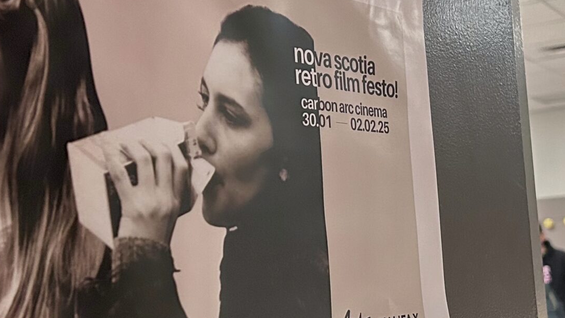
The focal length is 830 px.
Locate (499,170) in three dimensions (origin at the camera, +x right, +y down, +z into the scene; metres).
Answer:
(0.28, 0.02, 1.05)

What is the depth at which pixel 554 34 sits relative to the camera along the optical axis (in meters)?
5.99

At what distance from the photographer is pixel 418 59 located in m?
0.94

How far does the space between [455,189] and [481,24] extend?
0.79ft

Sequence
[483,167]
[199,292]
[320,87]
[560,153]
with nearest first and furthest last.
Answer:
[199,292] → [320,87] → [483,167] → [560,153]

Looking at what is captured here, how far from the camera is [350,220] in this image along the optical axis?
82 centimetres

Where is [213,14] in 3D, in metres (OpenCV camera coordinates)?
(-0.06, -0.12, 0.72)

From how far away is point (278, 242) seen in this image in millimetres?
740

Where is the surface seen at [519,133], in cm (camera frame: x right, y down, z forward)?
(32, -3, 111)

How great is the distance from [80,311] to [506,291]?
0.60 meters

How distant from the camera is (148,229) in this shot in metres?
0.65

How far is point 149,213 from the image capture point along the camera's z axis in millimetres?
652

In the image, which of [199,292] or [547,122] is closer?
[199,292]

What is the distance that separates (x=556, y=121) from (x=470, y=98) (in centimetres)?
840

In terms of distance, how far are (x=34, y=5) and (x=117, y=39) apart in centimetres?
7

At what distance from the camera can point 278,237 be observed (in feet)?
2.43

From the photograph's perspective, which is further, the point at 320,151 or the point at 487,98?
the point at 487,98

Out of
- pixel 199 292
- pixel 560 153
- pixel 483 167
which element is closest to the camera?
pixel 199 292

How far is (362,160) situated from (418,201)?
0.10 metres

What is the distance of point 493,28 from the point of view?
1.10 m

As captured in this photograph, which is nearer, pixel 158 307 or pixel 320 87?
pixel 158 307

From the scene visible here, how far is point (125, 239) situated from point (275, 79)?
219 mm

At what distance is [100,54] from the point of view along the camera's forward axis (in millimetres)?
631
